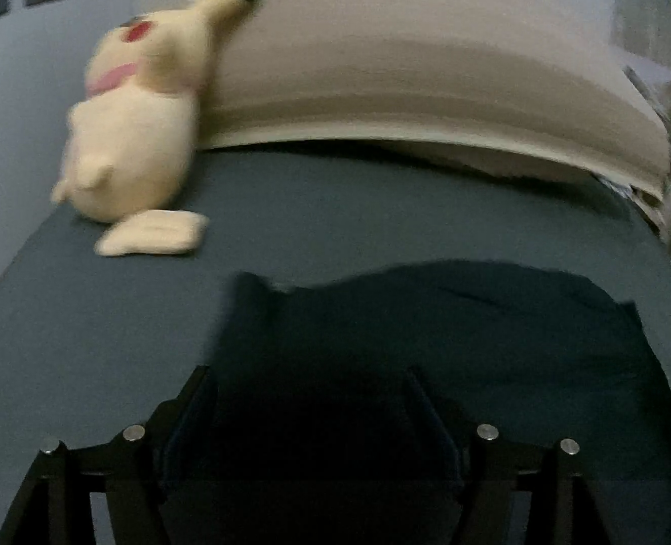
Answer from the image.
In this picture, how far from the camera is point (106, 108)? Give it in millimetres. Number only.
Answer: 241
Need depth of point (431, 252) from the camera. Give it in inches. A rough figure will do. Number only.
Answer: 13
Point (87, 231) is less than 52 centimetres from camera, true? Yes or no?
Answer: Yes
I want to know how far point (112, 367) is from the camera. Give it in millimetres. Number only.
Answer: 188
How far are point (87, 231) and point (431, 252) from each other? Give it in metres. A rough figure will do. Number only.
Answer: 0.42
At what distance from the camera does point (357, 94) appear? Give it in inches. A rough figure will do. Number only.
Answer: 15
